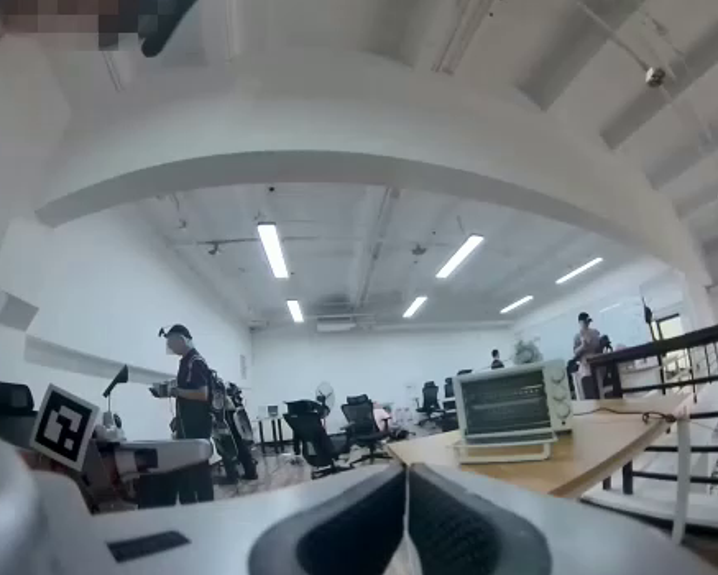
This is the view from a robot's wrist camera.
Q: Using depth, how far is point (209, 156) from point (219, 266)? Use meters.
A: Estimated: 3.560 m.
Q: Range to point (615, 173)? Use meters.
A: 2.103 m from the camera.
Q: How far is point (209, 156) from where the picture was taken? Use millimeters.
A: That's 1210 mm.
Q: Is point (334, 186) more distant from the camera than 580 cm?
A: No.
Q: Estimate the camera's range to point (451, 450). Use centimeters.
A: Roughly 69.2 cm.
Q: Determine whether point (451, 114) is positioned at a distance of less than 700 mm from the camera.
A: No.
